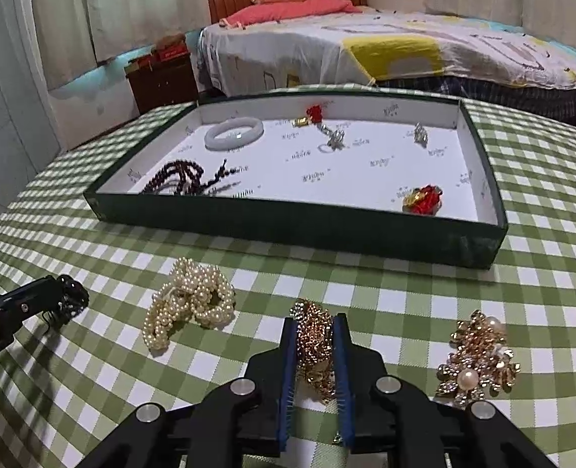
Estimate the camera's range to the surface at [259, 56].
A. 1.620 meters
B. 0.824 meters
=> B. 0.824 meters
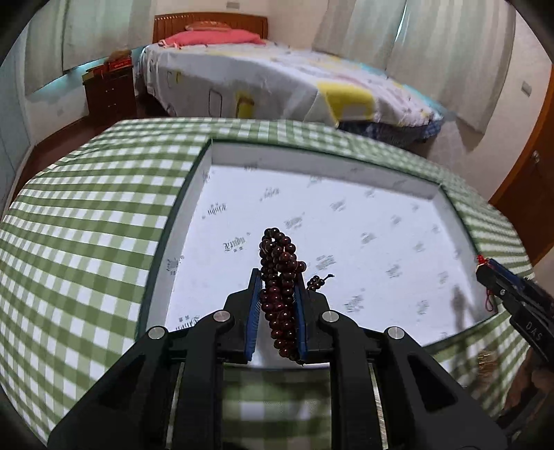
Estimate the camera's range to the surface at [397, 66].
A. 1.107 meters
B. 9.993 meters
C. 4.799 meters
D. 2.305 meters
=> A. 1.107 meters
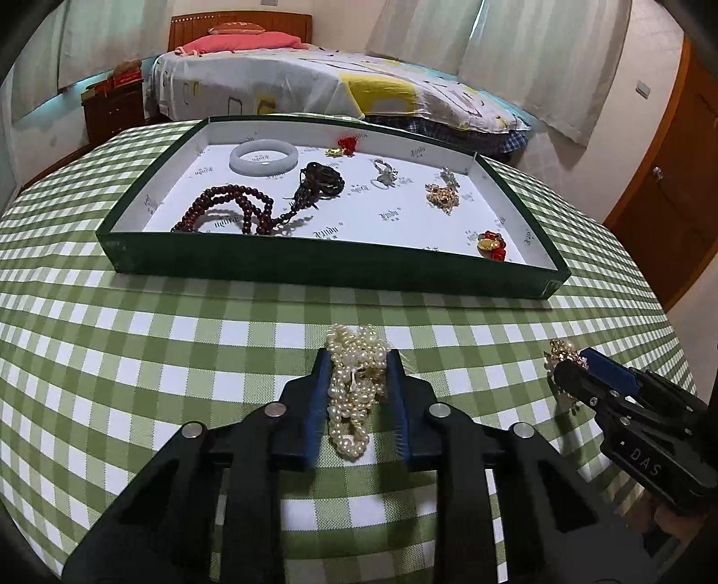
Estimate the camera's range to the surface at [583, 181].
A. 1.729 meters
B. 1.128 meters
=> B. 1.128 meters
